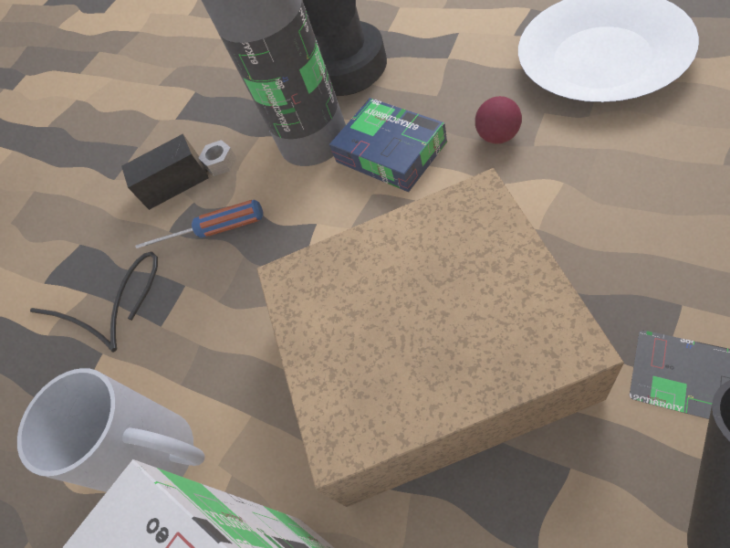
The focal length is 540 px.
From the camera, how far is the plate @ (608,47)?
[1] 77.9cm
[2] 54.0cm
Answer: [2]
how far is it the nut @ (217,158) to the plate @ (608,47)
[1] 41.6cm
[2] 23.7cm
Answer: [1]
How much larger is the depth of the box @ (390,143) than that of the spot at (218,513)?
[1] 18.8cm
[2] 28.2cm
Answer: [2]
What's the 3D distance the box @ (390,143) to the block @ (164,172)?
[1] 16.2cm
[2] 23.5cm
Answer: [2]
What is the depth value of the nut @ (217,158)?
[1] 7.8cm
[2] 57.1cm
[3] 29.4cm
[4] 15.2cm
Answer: [2]
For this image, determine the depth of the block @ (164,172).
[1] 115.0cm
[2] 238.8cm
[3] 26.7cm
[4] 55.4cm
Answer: [4]
